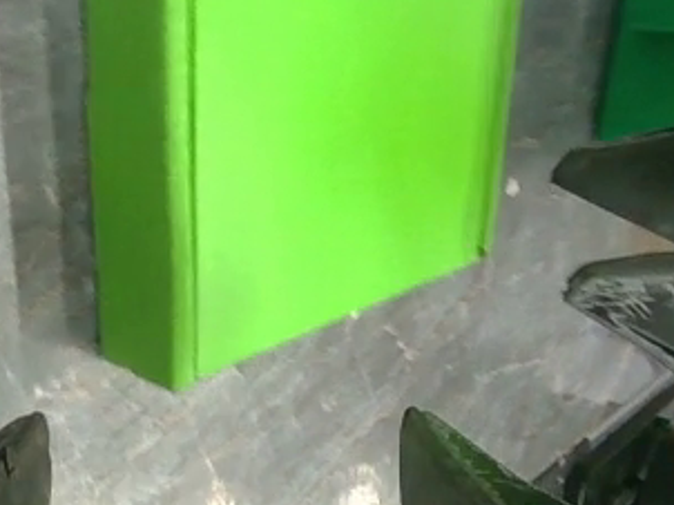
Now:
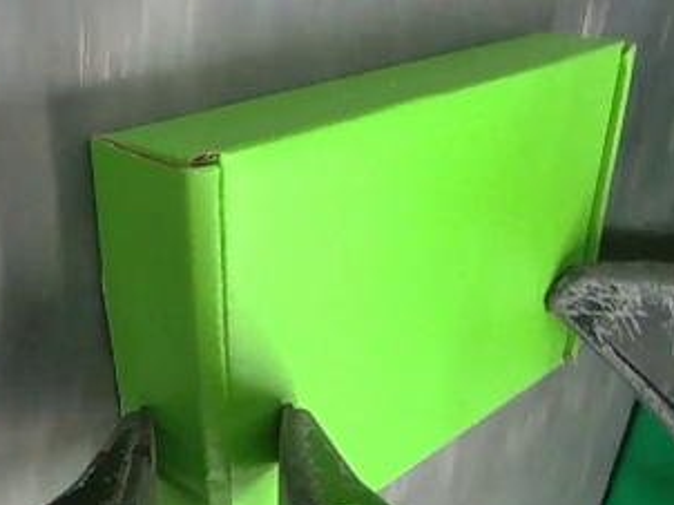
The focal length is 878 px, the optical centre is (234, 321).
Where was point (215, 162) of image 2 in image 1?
moved
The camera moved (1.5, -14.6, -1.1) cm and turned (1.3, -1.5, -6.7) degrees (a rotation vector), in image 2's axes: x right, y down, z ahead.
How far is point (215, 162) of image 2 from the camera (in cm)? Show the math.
Same point in image 1: it moved, so can't triangulate
Depth by eye ≈ 11.7 cm
